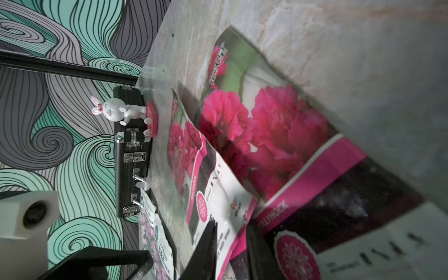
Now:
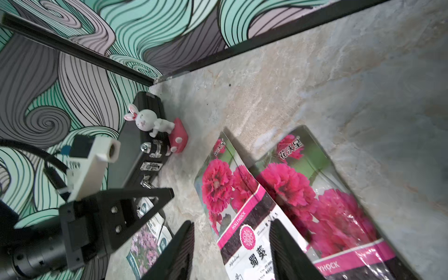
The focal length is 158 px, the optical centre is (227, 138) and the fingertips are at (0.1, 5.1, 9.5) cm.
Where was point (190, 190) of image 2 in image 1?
[166, 169]
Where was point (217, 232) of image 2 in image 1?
[184, 207]
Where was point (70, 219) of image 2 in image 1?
out of view
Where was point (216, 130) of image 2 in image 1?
[171, 93]
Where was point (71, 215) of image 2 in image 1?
out of view
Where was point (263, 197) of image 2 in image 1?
[207, 149]
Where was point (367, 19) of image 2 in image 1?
out of view
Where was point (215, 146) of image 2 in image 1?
[172, 110]
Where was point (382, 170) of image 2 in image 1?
[326, 15]
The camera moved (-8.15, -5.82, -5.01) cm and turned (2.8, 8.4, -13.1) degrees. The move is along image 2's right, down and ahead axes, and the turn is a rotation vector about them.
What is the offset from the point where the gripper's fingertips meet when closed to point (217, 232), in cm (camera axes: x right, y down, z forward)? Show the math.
Same point in image 1: (184, 207)
Lens distortion: small
Corrected for the turn = (184, 207) rotated by (-2.8, -8.4, 13.1) degrees = (140, 206)
Disparity in x = 140 - 217 = -77 px
Pixels from centre = 140 - 227 = -87 px
Depth = (focal length * move right - pixels from centre * move ahead) / disparity = (158 * (-8.15) - (-87) * (-5.01)) / (-77) = (-1287.7 - 435.87) / (-77) = -1723.57 / (-77) = 22.4 cm
Right of the camera: about -1.4 cm
Down from the camera: about 12.4 cm
Offset = (right, down, depth) - fingertips = (-1.4, 12.4, 22.4) - (0.1, 5.1, 9.5) = (-1.5, 7.3, 12.9) cm
Between the fingers? no
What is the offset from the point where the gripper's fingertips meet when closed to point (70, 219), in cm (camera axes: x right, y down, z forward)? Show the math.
Same point in image 1: out of view, so can't triangulate
Depth by eye: about 16.1 cm
Right of the camera: about -16.1 cm
Down from the camera: about 7.8 cm
Offset = (right, down, depth) - fingertips = (-16.1, 7.8, 16.1) - (0.1, 5.1, 9.5) = (-16.2, 2.7, 6.6) cm
Between the fingers? no
